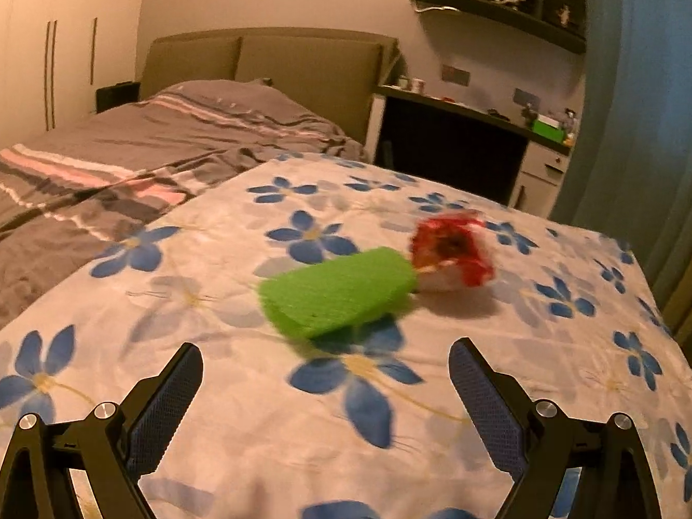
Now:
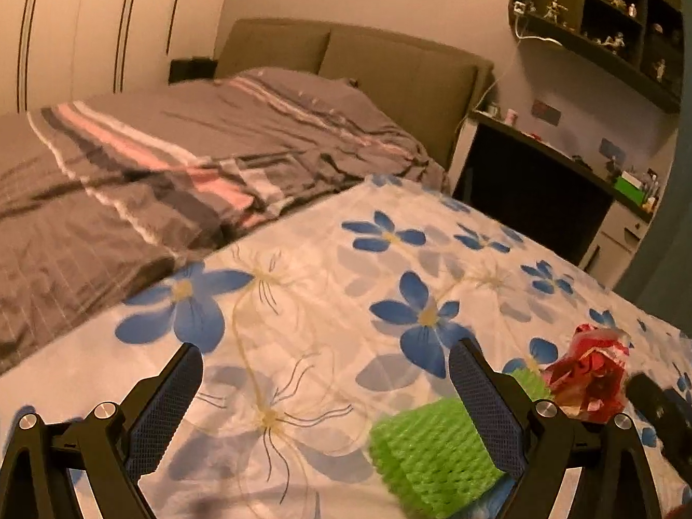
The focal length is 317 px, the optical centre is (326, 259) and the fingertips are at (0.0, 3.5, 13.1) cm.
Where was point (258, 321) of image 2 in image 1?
[184, 250]
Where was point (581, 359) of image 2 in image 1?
[426, 227]
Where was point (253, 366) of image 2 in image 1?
[182, 273]
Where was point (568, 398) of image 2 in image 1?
[423, 261]
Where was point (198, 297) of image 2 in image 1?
[144, 245]
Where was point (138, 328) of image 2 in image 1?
[105, 268]
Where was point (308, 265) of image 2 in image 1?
[219, 216]
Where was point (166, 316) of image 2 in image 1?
[123, 258]
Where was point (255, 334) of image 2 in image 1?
[183, 257]
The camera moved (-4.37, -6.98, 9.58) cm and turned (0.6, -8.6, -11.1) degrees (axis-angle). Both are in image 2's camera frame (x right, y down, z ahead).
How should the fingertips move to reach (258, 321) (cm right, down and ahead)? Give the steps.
In image 1: (184, 250)
Lens distortion: small
With the camera's turn undone = (184, 250) rotated by (-0.6, 8.6, 11.1) degrees = (241, 232)
Parallax in y = 232 - 321 = -89 px
Pixels from centre = 232 - 259 = -27 px
Depth = (focal length × move down - pixels from centre × move ahead) / parallax = (317 × (-6.98) - (-27) × 9.58) / (-89) = (-2212.66 - (-258.66)) / (-89) = -1954 / (-89) = 22.0 cm
Right of the camera ≈ -4.9 cm
Down from the camera ≈ 4.5 cm
Offset = (right, down, depth) - fingertips = (-4.9, 4.5, 22.0) - (0.0, 3.5, 13.1) = (-4.9, 1.0, 8.9) cm
Between the fingers? no
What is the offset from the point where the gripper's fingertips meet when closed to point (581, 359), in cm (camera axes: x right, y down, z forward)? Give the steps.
In image 1: (426, 227)
Lens distortion: too large to triangulate
Depth by eye ≈ 14.5 cm
Right of the camera ≈ 16.3 cm
Down from the camera ≈ 6.4 cm
Offset = (right, down, depth) - fingertips = (16.3, 6.4, 14.5) - (0.0, 3.5, 13.1) = (16.3, 2.9, 1.4) cm
Between the fingers? no
